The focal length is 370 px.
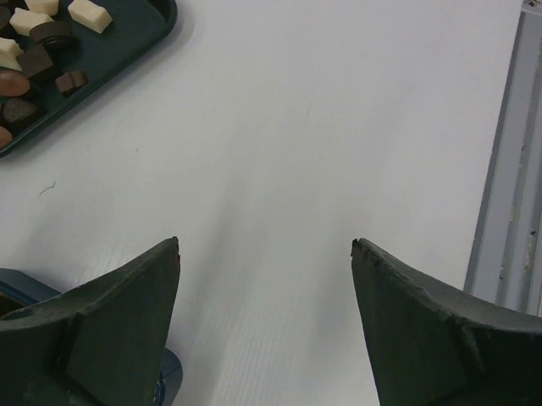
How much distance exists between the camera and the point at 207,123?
0.34 metres

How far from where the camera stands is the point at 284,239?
12.19 inches

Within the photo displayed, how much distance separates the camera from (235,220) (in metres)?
0.31

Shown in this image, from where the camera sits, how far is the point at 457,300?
0.270 ft

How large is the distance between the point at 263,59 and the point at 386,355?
0.31m

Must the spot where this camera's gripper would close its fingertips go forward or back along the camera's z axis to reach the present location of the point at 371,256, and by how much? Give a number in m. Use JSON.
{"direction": "back", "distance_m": 0.029}

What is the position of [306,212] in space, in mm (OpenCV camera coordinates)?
(30, 8, 316)

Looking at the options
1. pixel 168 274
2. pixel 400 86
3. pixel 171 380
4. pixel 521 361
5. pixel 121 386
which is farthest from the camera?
pixel 400 86

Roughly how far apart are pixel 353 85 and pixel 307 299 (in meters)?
0.20

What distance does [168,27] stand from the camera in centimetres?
34.2

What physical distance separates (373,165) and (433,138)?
0.06 m

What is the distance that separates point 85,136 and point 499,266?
1.254 ft

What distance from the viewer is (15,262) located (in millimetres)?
301

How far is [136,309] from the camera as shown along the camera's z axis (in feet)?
0.33

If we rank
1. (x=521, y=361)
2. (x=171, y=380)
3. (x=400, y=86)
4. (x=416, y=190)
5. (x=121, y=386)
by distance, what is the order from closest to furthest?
1. (x=521, y=361)
2. (x=121, y=386)
3. (x=171, y=380)
4. (x=416, y=190)
5. (x=400, y=86)

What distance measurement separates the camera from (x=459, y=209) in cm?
31.9

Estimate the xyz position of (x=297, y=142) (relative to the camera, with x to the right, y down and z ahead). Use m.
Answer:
(0.024, -0.055, 0.334)

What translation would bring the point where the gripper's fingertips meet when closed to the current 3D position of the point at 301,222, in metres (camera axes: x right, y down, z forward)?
(0.029, 0.000, 0.164)

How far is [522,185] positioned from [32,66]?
46.3cm

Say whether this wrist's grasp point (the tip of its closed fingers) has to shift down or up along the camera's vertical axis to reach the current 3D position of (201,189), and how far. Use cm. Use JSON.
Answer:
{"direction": "up", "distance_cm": 2.9}

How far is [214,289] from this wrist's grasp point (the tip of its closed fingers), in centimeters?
16.3

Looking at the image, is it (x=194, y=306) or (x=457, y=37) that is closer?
(x=194, y=306)

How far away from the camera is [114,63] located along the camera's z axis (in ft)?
1.08

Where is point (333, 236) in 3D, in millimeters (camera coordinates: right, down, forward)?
(53, 28, 311)

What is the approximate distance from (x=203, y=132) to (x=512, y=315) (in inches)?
11.73

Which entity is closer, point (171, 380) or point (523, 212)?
point (171, 380)

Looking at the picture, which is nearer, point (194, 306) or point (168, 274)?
point (168, 274)
